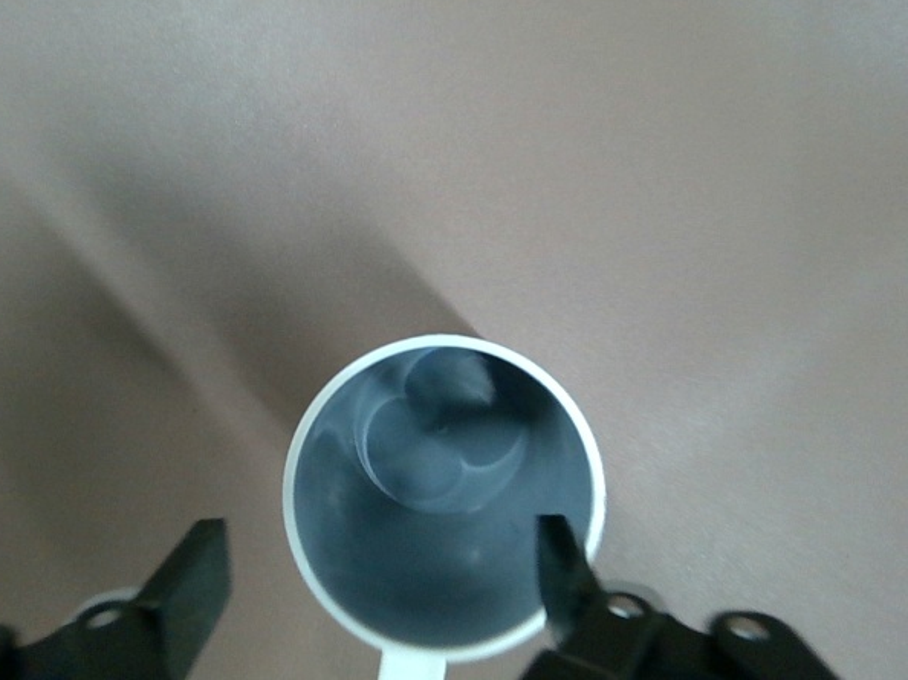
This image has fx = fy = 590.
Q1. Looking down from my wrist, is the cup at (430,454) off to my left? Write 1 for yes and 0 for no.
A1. 0

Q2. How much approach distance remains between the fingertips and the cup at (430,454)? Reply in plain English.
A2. The fingertips would draw even with the cup at (430,454) after a forward move of 7.3 centimeters.

